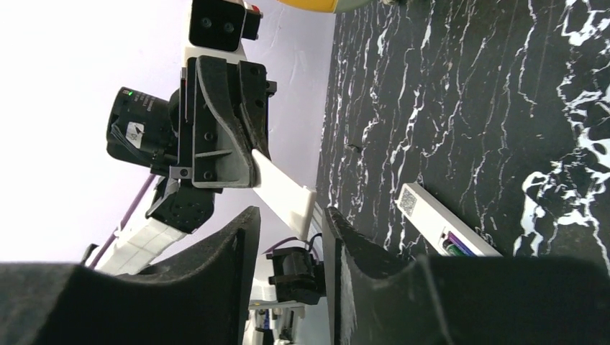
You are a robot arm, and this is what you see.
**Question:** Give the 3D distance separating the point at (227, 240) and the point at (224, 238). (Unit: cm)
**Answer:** ~0.3 cm

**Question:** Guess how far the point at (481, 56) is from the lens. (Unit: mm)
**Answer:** Somewhere near 301 mm.

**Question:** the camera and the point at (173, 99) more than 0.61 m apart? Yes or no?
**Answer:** No.

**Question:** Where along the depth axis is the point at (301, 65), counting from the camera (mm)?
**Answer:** It's 751 mm away.

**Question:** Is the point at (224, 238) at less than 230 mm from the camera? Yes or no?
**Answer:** Yes.

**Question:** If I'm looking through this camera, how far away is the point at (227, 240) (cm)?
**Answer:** 9.8 cm or so.

